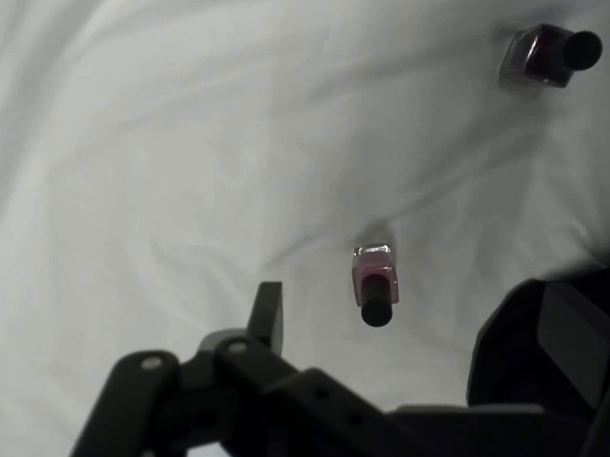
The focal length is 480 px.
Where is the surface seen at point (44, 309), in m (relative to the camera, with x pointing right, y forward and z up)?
(-0.201, 0.381, -0.063)

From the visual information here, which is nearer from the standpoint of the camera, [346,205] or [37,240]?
[346,205]

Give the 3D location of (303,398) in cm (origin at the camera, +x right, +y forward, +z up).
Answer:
(0.0, 8.9, -3.1)

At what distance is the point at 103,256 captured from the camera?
1.190ft

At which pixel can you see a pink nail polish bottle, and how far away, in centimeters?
[374, 265], 29.5 centimeters

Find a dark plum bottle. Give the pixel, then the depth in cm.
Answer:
(547, 57), 24.4 cm

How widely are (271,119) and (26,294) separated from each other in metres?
0.236

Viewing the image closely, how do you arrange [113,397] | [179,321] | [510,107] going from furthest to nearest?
[179,321]
[510,107]
[113,397]

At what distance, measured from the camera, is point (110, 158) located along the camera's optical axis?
1.122 feet

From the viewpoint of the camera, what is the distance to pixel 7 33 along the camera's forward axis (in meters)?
0.329

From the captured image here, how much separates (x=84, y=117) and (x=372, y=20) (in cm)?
20.2

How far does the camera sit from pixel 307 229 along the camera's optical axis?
0.334 meters

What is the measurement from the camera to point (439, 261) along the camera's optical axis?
326 millimetres

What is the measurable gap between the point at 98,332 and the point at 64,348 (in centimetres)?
3.4

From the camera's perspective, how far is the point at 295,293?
347 millimetres

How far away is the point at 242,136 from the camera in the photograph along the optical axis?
0.324 metres

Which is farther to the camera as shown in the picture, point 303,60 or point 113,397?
point 303,60

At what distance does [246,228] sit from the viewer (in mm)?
341

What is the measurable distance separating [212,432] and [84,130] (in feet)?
0.929
